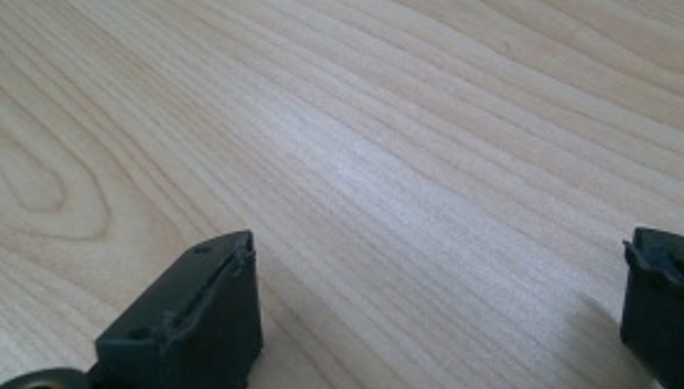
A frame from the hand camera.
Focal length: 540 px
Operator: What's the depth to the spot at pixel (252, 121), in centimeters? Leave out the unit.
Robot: 13.4
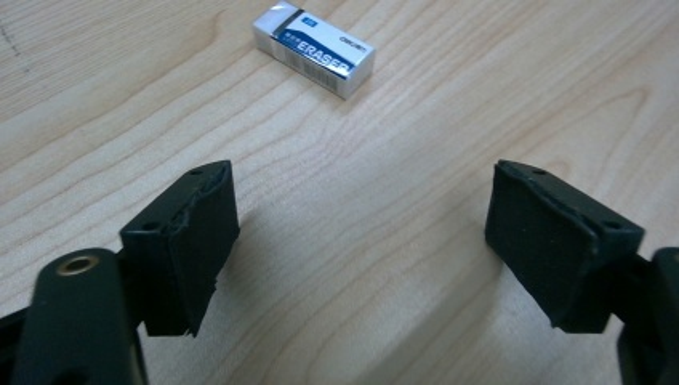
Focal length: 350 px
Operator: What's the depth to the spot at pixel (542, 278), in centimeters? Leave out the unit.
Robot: 7.4
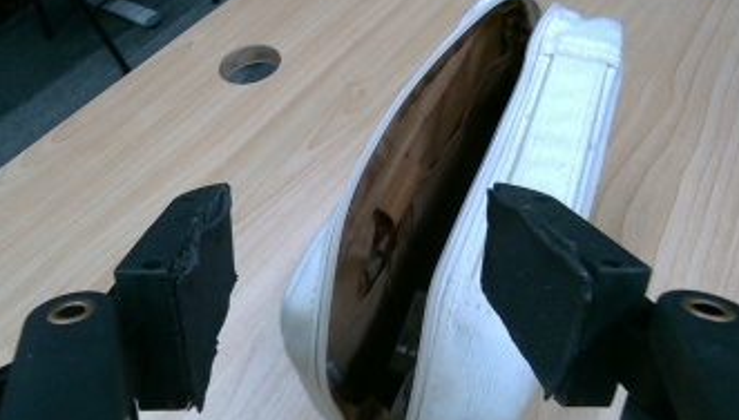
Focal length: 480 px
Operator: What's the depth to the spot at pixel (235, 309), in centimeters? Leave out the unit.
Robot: 25.0
